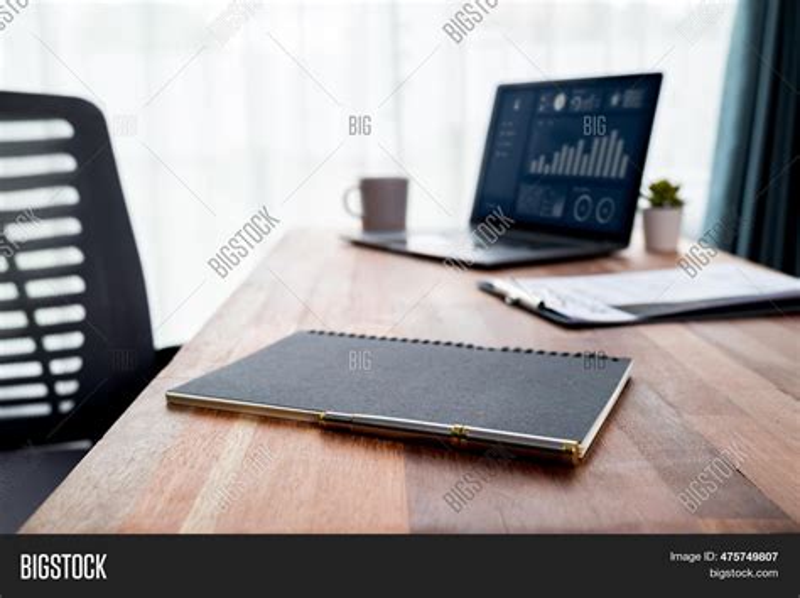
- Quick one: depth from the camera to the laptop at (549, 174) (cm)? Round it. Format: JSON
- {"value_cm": 127}
